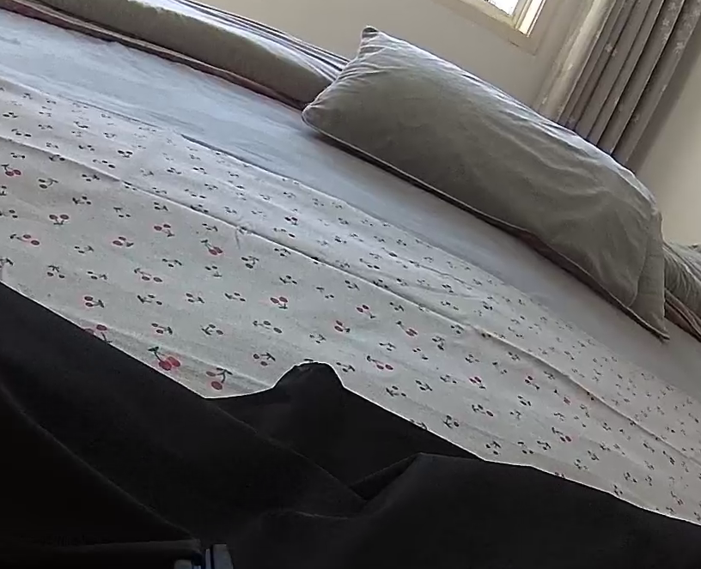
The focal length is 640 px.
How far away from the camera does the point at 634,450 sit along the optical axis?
1.721 feet

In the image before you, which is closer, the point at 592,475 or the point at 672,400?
the point at 592,475

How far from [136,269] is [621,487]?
38.0cm

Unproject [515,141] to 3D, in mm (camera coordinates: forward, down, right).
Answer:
(1014, -239, 275)

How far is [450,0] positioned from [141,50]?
1737 mm

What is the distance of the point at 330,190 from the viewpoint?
28.05 inches

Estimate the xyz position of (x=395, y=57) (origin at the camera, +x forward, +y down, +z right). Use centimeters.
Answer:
(107.4, -39.5, 9.3)

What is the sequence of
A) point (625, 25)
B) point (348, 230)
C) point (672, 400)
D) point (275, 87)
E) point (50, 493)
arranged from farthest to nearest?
point (625, 25), point (275, 87), point (672, 400), point (348, 230), point (50, 493)

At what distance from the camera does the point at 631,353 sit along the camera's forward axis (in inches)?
32.16

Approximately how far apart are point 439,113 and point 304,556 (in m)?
0.896

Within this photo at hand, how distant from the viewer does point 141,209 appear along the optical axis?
0.449m

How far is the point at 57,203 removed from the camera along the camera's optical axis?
406mm

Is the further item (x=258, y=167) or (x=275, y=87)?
(x=275, y=87)

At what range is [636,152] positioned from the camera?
2573 millimetres

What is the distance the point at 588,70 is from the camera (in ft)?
7.791

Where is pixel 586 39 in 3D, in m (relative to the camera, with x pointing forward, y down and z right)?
(2.324, -1.001, 0.976)

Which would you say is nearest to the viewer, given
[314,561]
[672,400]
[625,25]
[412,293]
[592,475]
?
[314,561]

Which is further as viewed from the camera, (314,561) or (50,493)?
(314,561)

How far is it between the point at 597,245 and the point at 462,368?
1.985 feet

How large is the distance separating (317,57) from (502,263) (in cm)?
66.7

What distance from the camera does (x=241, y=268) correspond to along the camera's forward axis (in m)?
0.445

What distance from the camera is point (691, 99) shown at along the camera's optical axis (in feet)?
7.768

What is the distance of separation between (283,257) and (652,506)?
1.150 ft
